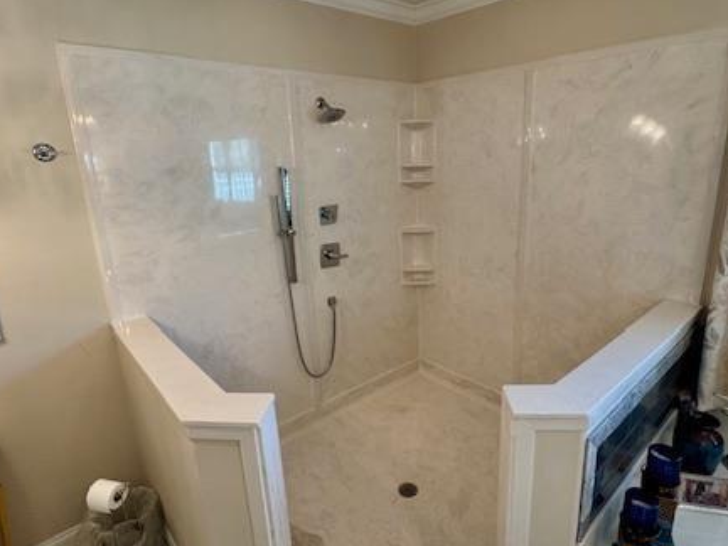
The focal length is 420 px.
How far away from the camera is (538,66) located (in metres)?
2.12

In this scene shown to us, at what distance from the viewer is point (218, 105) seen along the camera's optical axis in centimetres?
204

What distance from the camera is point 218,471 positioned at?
47.2 inches

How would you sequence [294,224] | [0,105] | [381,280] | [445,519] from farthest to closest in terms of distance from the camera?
[381,280], [294,224], [445,519], [0,105]

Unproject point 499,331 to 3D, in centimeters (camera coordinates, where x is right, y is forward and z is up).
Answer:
(89, 266, -37)

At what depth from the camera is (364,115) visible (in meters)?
2.58

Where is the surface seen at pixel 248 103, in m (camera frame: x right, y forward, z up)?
(-0.57, 2.13, 0.85)

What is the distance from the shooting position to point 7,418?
69.2 inches

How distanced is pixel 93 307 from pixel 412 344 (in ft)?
6.80

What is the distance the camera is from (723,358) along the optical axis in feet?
5.57

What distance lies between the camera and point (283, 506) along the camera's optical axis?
1345mm

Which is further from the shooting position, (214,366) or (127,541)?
(214,366)

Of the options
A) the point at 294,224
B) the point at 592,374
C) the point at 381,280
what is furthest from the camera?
the point at 381,280

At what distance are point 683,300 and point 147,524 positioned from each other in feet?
8.29

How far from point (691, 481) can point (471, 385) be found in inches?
57.5

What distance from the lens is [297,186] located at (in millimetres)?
2386

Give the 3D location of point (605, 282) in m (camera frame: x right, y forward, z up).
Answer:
(1.25, 2.07, -0.05)

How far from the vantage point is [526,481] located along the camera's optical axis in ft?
3.85

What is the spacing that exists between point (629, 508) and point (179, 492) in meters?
1.50

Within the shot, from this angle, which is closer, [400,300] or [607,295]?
[607,295]

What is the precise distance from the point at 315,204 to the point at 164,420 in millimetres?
1426

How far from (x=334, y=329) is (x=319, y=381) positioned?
0.35 m

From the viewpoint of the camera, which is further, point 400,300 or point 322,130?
point 400,300
